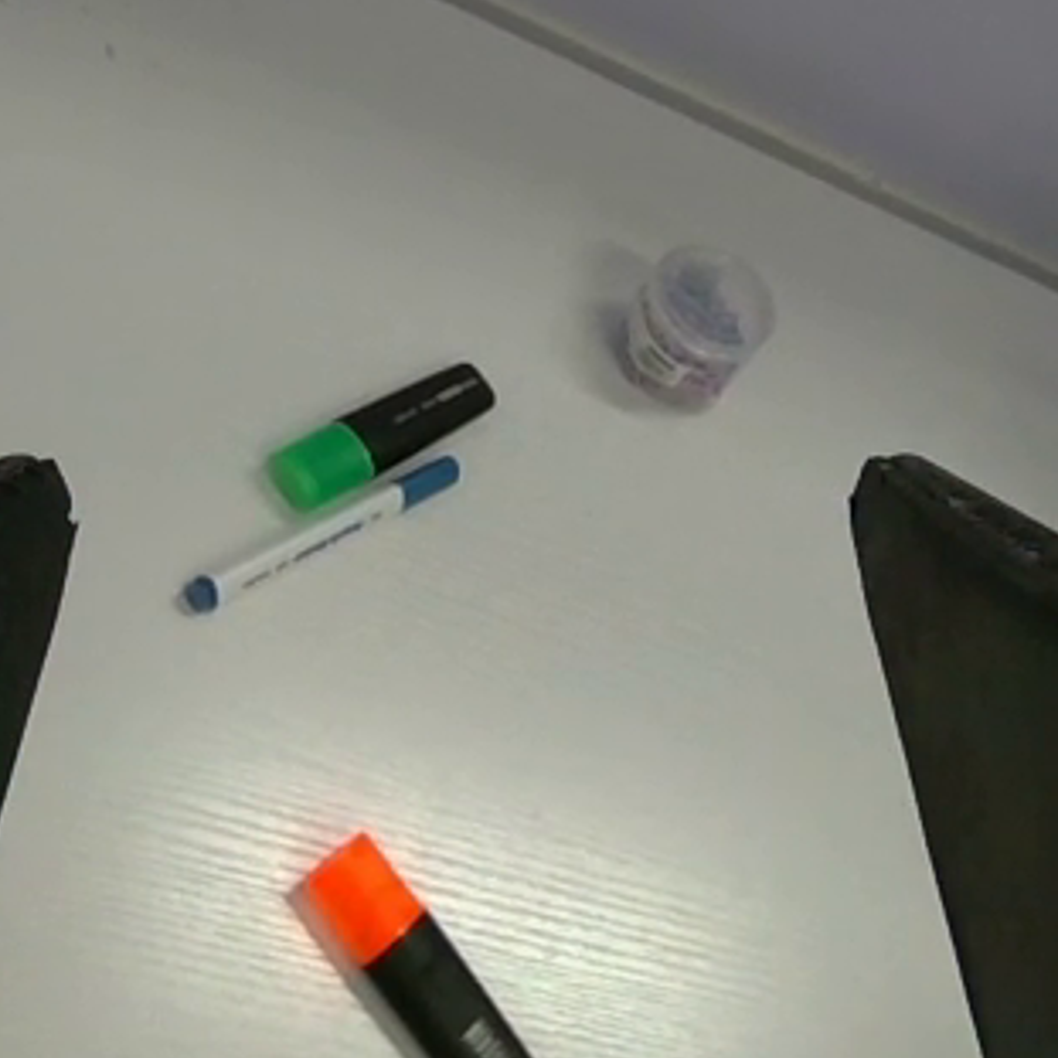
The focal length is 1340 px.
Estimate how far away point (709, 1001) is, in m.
0.46
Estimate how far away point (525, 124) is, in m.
0.68
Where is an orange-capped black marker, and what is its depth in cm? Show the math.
Position in the image: (382, 927)
Endpoints: (401, 1019), (469, 967)
Apparent span = √((469 − 401)² + (1019 − 967)²) = 86 px
Physical span ≈ 2.5 cm
Depth = focal length × physical span / apparent span = 1340 × 2.5 / 86 = 39.0 cm
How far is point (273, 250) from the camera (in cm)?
55.8
